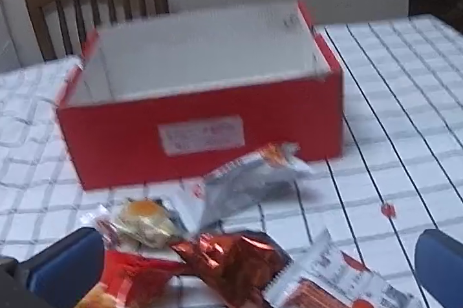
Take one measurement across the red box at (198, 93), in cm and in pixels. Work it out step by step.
True span: about 27.2 cm
Opposite edges: (56, 112), (342, 74)
Apparent span = sqrt((342 - 56)^2 + (112 - 74)^2) = 289 px
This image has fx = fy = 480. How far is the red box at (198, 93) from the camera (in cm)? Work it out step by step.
Distance from the camera = focal length * true span / apparent span = 480 * 27.2 / 289 = 45.2 cm
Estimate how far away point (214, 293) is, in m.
0.366
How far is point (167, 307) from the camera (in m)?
0.357
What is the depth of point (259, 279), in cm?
31.6
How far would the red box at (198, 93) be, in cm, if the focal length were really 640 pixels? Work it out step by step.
Distance from the camera = focal length * true span / apparent span = 640 * 27.2 / 289 = 60.2 cm
